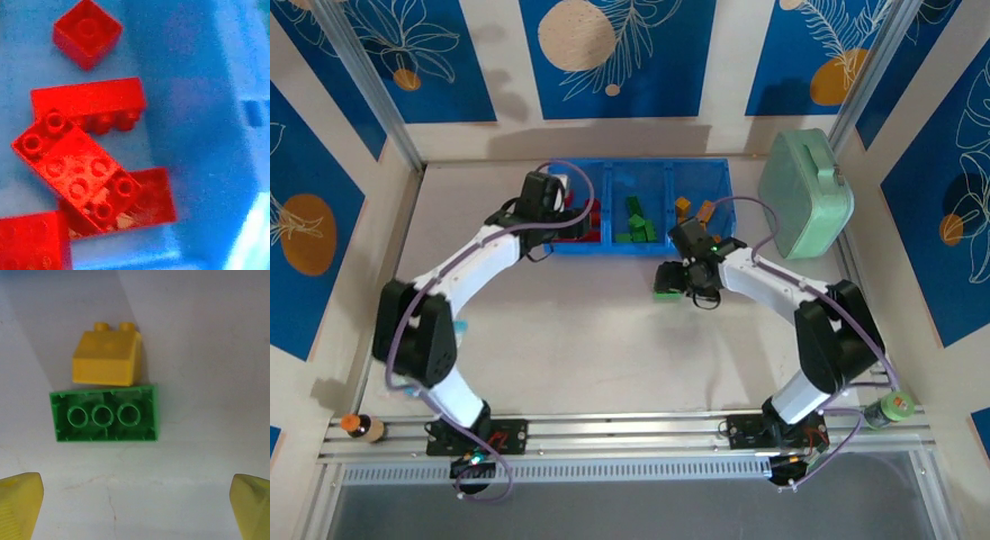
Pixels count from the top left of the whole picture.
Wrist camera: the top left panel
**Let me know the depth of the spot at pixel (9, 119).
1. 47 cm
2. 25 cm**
2.

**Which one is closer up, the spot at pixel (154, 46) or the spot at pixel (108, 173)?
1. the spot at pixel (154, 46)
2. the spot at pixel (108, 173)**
2.

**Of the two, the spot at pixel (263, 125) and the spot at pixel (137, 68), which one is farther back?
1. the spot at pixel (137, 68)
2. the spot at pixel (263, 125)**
1.

